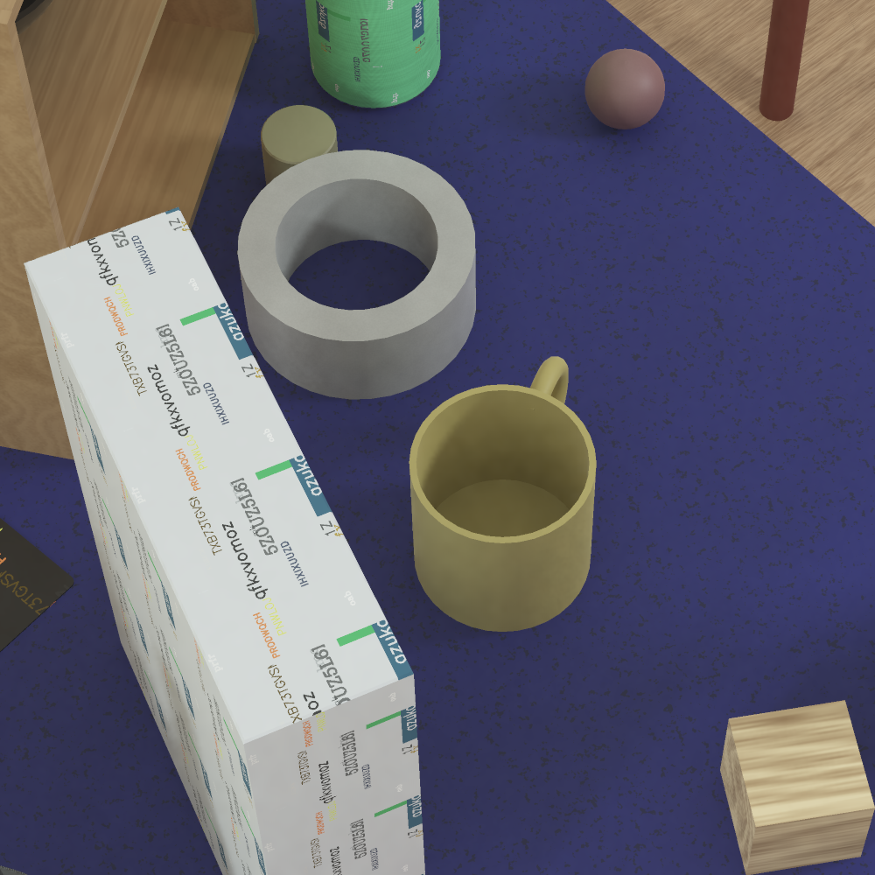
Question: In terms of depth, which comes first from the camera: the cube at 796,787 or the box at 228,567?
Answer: The box

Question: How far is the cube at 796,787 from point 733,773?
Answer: About 3.4 cm

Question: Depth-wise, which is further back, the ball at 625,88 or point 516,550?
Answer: The ball at 625,88

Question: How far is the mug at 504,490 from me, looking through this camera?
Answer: About 119.9 cm

